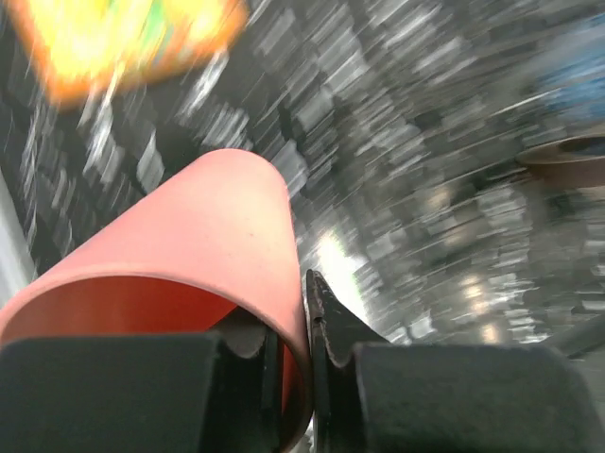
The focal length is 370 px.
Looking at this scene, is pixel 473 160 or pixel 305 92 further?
pixel 473 160

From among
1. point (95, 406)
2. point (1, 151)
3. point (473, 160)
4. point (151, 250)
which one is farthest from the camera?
point (473, 160)

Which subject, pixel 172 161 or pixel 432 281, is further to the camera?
pixel 432 281

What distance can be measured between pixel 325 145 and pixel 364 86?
0.314ft

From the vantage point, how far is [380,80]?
469mm

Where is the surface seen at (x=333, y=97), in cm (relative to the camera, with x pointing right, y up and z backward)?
(3.6, 16.4, -45.5)

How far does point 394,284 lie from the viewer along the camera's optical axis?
0.446 metres

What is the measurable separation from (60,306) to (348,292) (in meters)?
0.352

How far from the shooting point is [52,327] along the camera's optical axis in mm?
108

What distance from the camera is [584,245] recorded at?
0.501 meters

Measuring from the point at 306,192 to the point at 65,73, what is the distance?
0.282m

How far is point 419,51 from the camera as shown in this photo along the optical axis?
48.4cm

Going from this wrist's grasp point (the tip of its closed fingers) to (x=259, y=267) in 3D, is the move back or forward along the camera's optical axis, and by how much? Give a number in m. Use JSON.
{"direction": "back", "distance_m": 0.050}

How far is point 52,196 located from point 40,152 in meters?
0.050

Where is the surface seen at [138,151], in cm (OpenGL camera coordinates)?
(-18.4, 8.7, -40.7)

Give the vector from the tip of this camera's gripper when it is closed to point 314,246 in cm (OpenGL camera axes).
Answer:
(1.4, 0.0, -28.3)

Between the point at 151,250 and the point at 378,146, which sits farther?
the point at 378,146

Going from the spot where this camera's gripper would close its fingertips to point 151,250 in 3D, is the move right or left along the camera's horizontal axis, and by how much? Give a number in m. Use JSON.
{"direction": "left", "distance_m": 0.034}

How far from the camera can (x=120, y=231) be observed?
9.8 centimetres

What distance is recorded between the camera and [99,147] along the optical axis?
0.400 meters

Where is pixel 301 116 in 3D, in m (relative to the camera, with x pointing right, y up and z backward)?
(-0.003, 0.137, -0.445)

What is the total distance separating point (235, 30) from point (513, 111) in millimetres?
383

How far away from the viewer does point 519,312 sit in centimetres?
47.3

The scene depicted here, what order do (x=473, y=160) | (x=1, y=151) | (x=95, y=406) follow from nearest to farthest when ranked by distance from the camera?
(x=95, y=406) → (x=1, y=151) → (x=473, y=160)

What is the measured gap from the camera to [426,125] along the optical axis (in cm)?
47.5

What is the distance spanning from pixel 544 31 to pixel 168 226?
640 millimetres

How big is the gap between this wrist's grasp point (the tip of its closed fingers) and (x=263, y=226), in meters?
0.034
